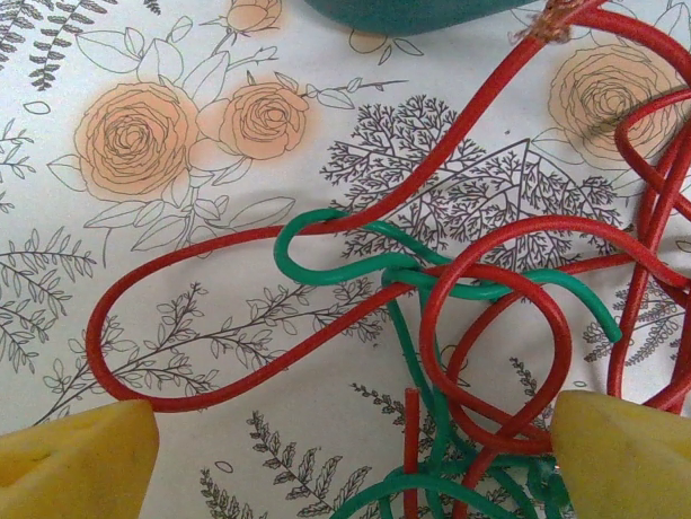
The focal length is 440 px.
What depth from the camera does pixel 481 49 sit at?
135mm

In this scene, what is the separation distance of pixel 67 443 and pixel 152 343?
53 millimetres

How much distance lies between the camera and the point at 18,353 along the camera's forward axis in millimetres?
125

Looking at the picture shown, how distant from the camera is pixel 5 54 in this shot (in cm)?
14.5

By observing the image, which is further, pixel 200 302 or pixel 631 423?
pixel 200 302

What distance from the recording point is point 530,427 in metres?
0.108

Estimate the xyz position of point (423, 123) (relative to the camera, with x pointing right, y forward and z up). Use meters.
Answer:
(0.023, 0.132, 0.041)

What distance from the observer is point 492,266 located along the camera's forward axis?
99 millimetres

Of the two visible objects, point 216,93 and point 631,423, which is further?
point 216,93

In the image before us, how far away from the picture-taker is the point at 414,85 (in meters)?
0.134

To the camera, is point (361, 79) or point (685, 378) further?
point (361, 79)

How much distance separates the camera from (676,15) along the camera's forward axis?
13.4 cm

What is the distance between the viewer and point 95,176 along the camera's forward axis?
0.135 metres

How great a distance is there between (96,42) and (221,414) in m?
0.127

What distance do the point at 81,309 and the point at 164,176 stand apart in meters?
0.046

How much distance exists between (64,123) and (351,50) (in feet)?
0.310

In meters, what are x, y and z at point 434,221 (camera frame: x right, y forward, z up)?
(0.025, 0.126, 0.011)

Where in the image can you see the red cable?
[466, 125]
